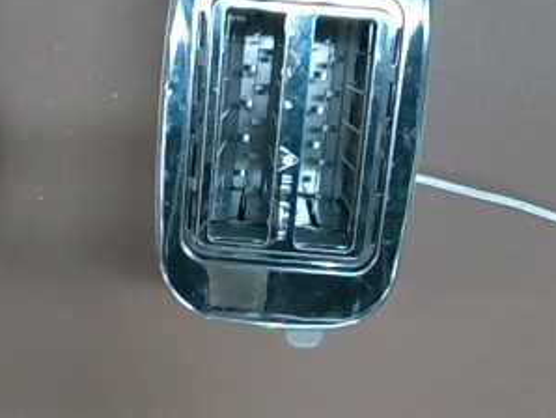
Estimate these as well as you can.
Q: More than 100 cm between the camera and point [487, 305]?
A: Nope
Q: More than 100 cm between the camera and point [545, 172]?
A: Nope
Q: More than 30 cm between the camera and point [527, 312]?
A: Yep
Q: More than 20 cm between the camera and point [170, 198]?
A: Yep
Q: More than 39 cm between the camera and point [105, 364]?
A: Yep
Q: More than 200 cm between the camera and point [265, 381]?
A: Nope
